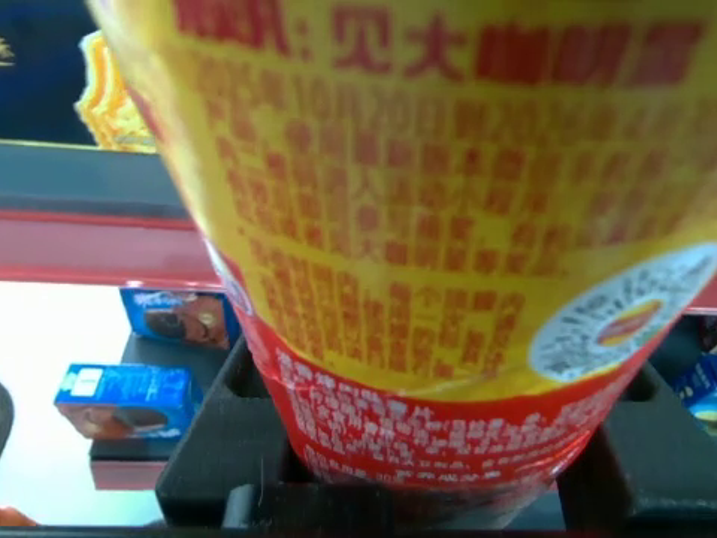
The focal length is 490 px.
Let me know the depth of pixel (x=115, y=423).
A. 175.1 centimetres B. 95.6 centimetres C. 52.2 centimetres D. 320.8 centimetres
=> C
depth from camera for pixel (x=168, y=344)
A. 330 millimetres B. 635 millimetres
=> B
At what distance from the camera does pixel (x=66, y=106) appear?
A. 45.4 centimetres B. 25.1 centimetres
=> B
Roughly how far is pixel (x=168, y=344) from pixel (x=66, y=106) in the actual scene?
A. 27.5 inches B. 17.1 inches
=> B
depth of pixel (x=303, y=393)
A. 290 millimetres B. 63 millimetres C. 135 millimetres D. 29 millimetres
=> B
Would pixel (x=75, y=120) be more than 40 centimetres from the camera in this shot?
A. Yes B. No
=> B
